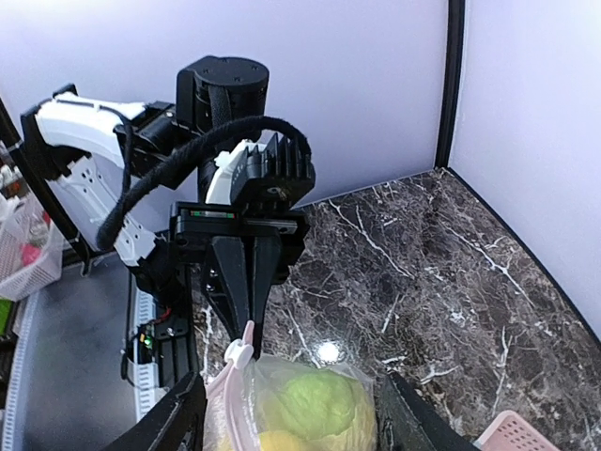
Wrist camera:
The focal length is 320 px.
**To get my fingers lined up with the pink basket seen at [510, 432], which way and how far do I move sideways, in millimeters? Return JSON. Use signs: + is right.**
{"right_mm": 306}

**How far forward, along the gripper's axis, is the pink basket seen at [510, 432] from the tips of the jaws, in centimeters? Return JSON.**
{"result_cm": 9.7}

